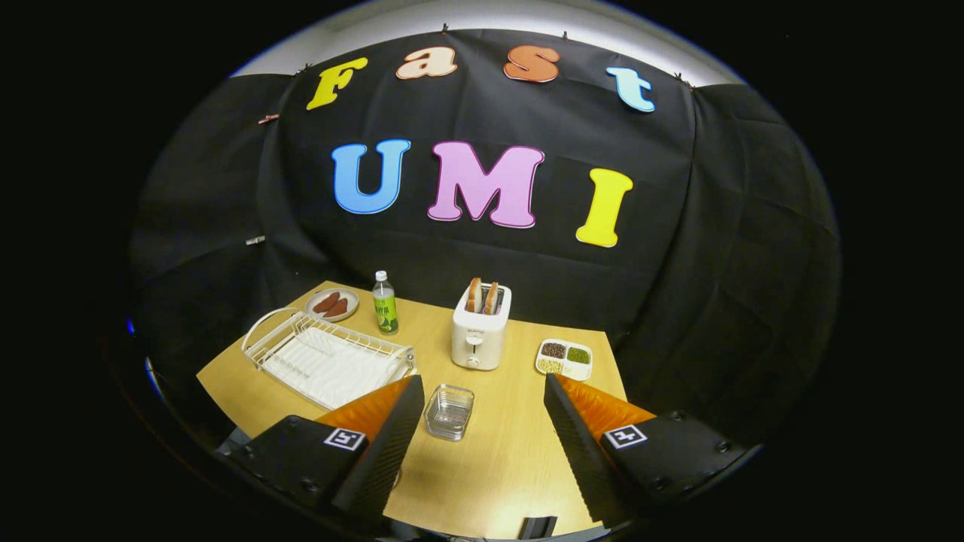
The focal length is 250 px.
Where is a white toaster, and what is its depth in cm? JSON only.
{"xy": [477, 328], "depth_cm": 50.9}
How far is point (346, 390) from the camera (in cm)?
42.7
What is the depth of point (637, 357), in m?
0.86
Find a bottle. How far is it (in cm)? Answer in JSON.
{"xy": [382, 292], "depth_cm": 59.9}
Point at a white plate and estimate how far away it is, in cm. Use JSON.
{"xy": [322, 294], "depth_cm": 76.1}
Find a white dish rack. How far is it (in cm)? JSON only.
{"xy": [333, 362], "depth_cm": 49.5}
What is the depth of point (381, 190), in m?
0.73
